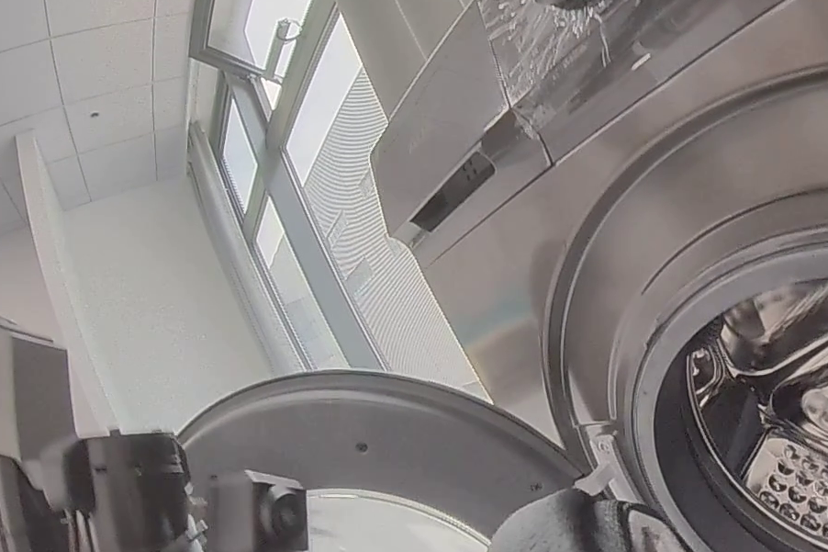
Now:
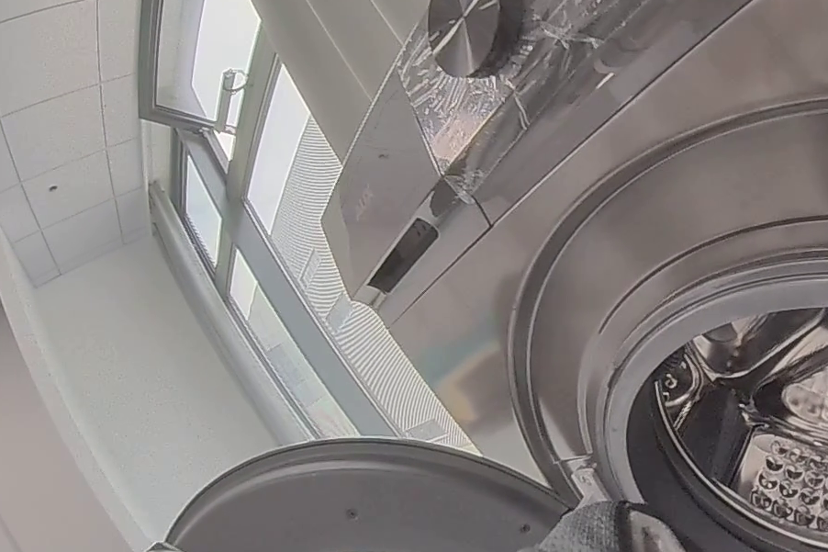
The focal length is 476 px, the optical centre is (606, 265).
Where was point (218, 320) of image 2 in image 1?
[240, 266]
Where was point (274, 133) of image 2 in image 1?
[320, 86]
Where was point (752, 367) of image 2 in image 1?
[775, 367]
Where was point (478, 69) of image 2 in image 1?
[567, 0]
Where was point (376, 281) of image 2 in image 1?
[420, 218]
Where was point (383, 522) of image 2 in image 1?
[390, 459]
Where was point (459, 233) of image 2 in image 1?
[516, 172]
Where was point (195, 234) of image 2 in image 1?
[228, 179]
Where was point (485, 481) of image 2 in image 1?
[501, 433]
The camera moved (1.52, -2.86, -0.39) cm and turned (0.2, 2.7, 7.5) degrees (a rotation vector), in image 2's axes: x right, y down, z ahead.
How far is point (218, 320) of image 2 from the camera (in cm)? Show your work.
In image 1: (240, 266)
Lens distortion: too large to triangulate
Depth by eye: about 289.8 cm
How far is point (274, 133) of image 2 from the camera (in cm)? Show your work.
In image 1: (320, 86)
Lens distortion: too large to triangulate
Depth by eye: about 189.7 cm
